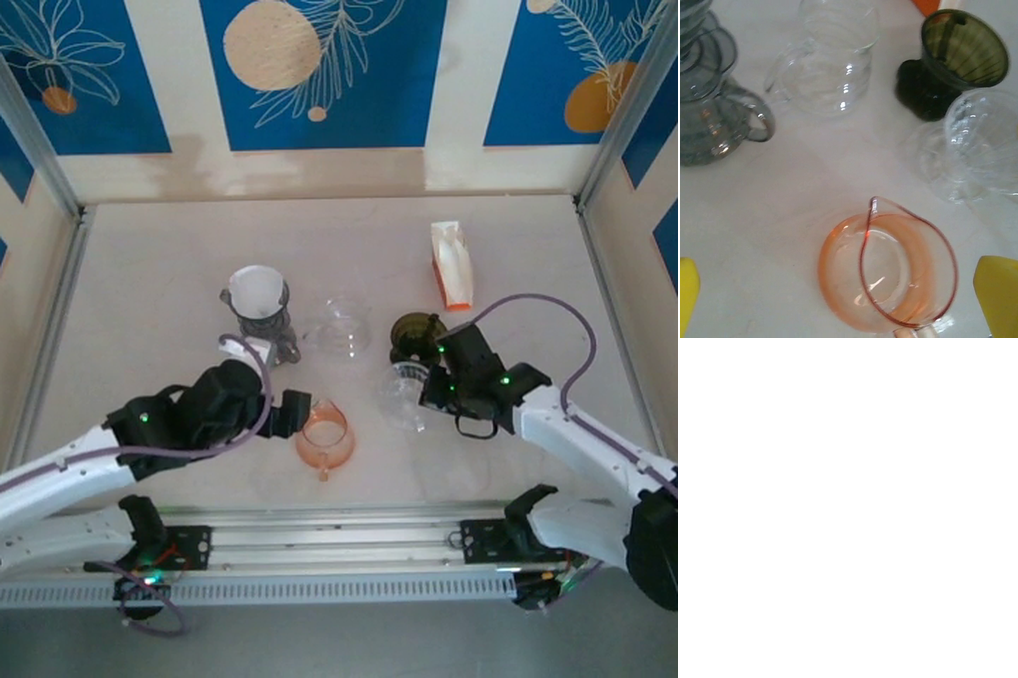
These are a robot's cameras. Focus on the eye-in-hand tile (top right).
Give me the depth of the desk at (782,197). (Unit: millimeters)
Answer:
It's about 272 mm away.
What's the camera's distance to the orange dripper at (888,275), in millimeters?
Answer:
Close to 273 mm.
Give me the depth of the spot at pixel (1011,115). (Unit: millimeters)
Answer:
Depth: 298 mm.
